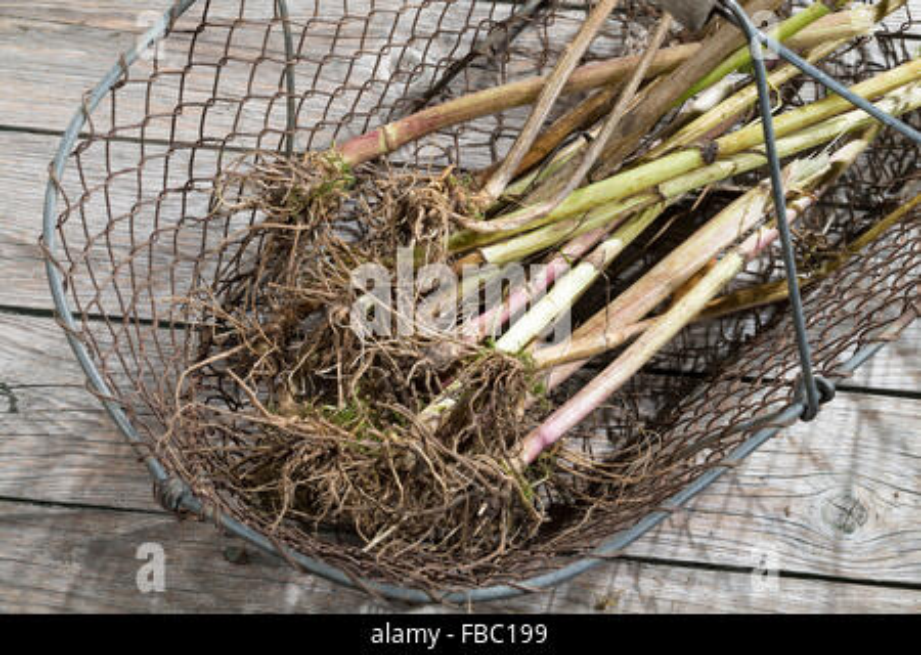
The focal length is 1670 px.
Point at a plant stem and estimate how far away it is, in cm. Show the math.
Pixel: (498, 105)
Opposite edges: (338, 150), (698, 48)
Size in the image = sqrt((698 - 338)^2 + (150 - 48)^2) = 374 px
Physical size ≈ 19.0 cm
Depth = focal length * physical size / size in the image = 1670 * 19.0 / 374 = 84.8 cm
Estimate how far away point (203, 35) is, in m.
0.99
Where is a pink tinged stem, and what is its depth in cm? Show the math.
Pixel: (649, 340)
Opposite edges: (518, 463), (813, 197)
Size in the image = sqrt((813 - 518)^2 + (463 - 197)^2) = 397 px
Physical size ≈ 19.9 cm
Depth = focal length * physical size / size in the image = 1670 * 19.9 / 397 = 83.7 cm
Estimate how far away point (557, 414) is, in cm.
82.0
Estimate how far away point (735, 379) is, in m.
0.89
